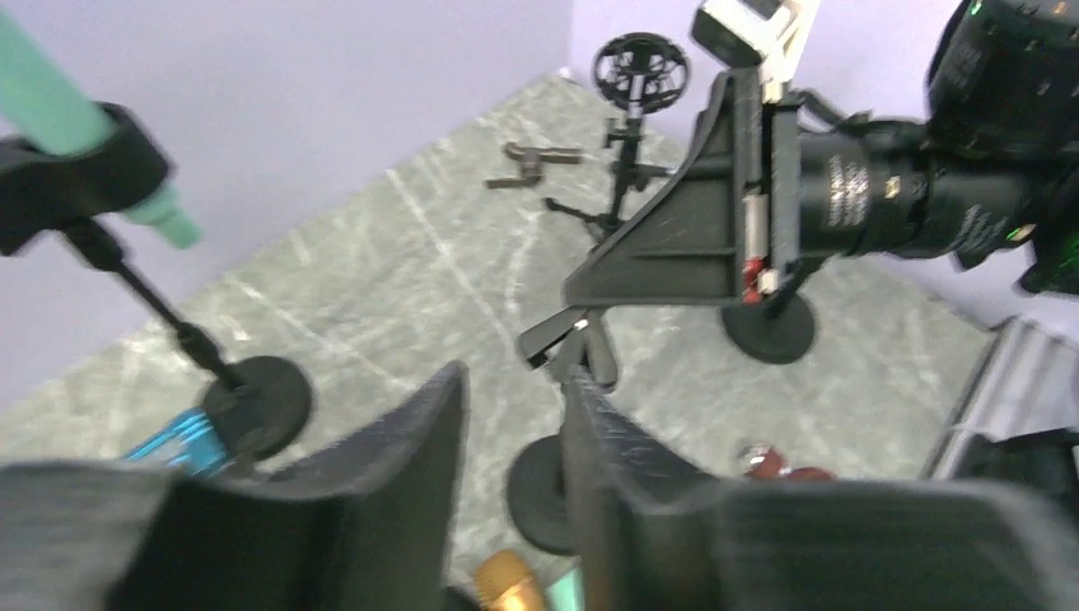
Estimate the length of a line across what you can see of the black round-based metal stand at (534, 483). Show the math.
Actual size ≈ 9.5 cm
Opposite edges: (530, 445), (542, 550)
Size in pixels = √((542 − 530)² + (550 − 445)²) = 106 px
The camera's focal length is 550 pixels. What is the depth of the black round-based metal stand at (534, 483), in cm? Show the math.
Distance from the camera = focal length × actual size / size in pixels = 550 × 9.5 / 106 = 49.3 cm
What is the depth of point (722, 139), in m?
0.237
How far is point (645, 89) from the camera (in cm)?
53.7
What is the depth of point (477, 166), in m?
0.749
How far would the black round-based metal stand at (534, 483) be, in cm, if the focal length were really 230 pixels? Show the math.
Distance from the camera = focal length × actual size / size in pixels = 230 × 9.5 / 106 = 20.6 cm
